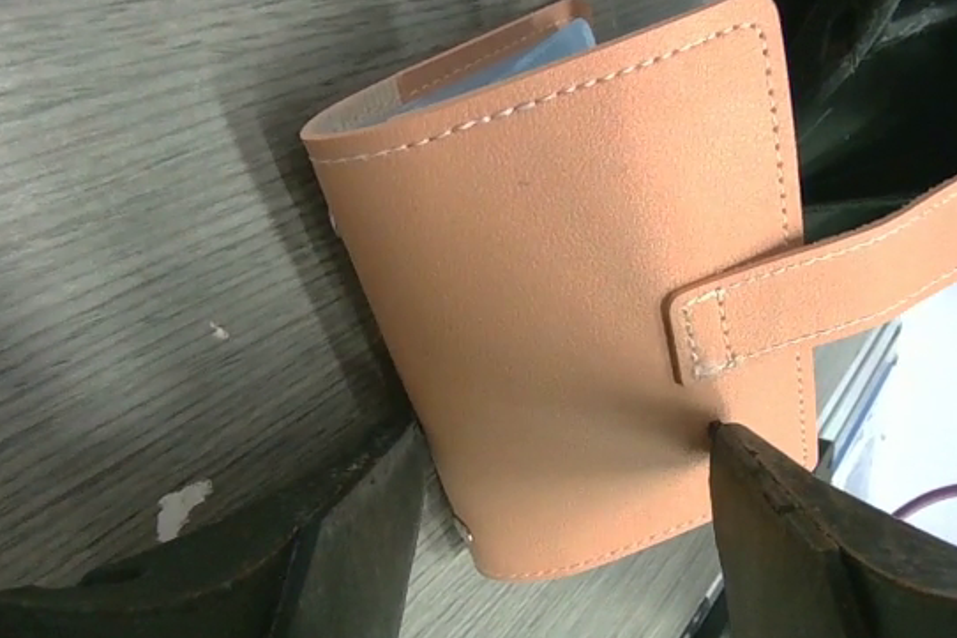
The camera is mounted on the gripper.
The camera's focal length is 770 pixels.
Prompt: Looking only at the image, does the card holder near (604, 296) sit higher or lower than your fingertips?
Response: Higher.

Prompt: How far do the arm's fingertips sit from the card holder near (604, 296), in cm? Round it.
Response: 4 cm.

